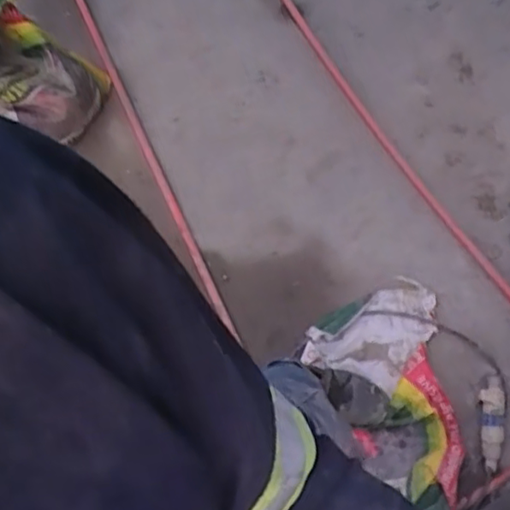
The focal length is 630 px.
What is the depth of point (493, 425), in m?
1.360
